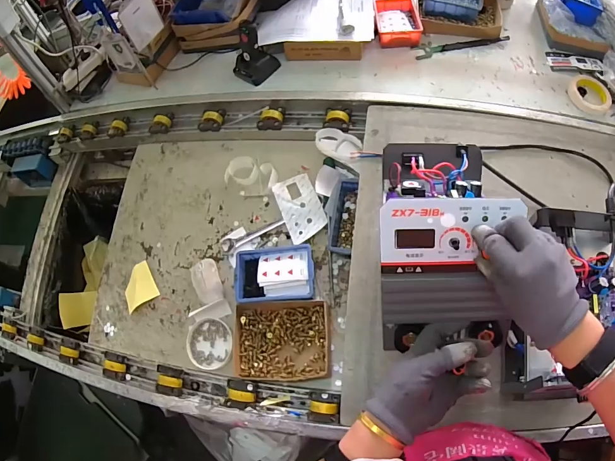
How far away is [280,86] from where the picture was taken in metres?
0.80

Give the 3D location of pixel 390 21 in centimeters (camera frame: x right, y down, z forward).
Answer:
(16.3, -48.1, 78.6)

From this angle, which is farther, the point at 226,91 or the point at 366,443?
the point at 226,91

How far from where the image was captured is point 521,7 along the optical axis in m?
0.81

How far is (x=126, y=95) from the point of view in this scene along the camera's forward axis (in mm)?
903

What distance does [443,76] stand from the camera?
745 millimetres

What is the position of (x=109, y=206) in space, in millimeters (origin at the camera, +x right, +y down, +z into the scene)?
(-558, -72, 978)

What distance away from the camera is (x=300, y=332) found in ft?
2.21

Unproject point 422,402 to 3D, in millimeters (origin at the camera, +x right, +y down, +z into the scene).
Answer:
(103, 163, 329)

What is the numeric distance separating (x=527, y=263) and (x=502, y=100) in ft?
1.84

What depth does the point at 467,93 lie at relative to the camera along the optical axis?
0.71 m

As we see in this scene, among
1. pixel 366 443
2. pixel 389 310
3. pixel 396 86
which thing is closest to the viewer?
pixel 366 443

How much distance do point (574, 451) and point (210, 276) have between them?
1.14 metres

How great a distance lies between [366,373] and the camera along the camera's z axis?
0.55 metres

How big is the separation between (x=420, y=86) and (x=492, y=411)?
63.5cm

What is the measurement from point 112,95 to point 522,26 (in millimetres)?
1079

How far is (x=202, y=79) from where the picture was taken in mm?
861

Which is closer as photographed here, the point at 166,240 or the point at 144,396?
the point at 144,396

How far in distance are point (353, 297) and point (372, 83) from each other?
445mm

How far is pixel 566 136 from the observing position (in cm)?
64.5

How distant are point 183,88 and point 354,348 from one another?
0.72 meters

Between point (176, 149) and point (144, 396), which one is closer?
point (144, 396)

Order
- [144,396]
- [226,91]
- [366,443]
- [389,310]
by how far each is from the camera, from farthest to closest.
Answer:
[226,91] → [144,396] → [389,310] → [366,443]
